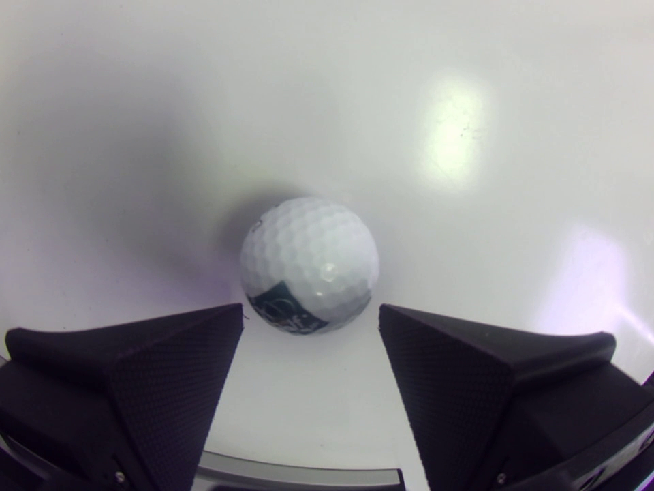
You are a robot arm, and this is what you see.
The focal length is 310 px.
Q1. What's the camera depth reading for the white golf ball at (308,262) (centimeters)? Just the number.
A1. 9.6

Q2. Does the surface at (486,251) lie farther from the camera than the surface at (359,32)? Answer yes or no.
A2. Yes.

Q3. Can you measure the white golf ball at (308,262) to the surface at (233,134) (centimeters)? Just the number.
A3. 5.3

